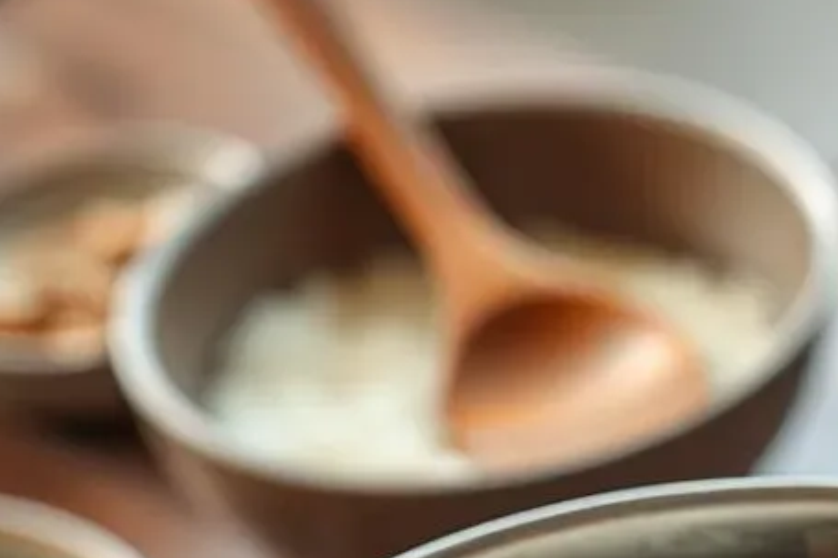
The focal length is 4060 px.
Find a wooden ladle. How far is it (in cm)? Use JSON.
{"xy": [483, 271], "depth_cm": 98.8}
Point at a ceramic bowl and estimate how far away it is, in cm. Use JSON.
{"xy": [531, 183], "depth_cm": 105.9}
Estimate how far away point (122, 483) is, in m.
1.02
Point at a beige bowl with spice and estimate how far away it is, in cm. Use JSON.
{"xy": [54, 264], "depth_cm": 107.0}
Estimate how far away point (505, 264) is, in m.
0.99
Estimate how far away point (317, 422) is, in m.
0.97
